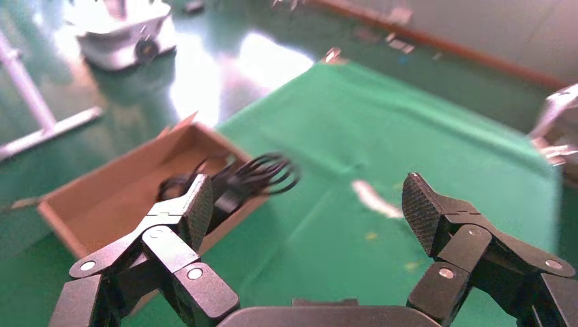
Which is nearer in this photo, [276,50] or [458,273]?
[458,273]

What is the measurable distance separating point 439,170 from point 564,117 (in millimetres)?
1658

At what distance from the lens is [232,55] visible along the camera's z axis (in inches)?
110.09

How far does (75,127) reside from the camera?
190.3 centimetres

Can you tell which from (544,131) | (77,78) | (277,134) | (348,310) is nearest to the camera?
(348,310)

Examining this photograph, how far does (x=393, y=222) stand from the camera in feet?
1.56

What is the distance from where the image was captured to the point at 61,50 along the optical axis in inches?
98.89

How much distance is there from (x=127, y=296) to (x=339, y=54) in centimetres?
313.5

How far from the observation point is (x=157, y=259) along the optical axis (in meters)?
0.10

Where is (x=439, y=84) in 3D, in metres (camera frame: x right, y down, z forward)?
(1.329, -0.739, 2.621)

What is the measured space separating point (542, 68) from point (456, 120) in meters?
2.83

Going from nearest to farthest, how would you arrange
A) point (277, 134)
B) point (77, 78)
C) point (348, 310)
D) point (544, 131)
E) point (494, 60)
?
point (348, 310) < point (277, 134) < point (544, 131) < point (77, 78) < point (494, 60)

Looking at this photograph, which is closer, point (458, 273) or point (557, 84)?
point (458, 273)

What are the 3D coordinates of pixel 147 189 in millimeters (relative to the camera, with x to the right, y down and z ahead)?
(-221, 35, 459)

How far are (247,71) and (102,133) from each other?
1265mm

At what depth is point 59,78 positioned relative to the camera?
88.76 inches

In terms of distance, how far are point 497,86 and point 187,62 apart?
2.81 meters

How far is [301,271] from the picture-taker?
1.318 ft

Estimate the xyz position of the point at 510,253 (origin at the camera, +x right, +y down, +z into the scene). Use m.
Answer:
(0.074, 0.029, 0.099)

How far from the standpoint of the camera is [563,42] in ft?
8.12

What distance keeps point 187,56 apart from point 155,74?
0.40 metres

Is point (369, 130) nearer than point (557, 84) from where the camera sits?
Yes

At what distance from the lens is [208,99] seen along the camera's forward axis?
229.4cm
